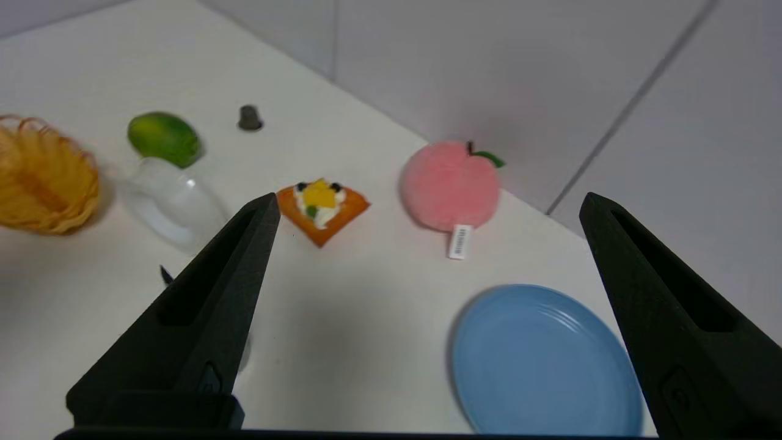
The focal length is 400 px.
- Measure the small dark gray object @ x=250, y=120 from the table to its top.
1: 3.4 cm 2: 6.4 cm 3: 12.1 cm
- 1
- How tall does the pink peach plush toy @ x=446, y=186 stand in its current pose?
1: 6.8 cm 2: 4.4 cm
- 1
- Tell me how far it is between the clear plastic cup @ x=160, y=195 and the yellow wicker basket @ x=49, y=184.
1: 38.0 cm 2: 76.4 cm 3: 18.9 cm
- 3
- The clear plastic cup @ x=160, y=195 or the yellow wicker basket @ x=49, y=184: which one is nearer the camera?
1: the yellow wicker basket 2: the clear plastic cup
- 2
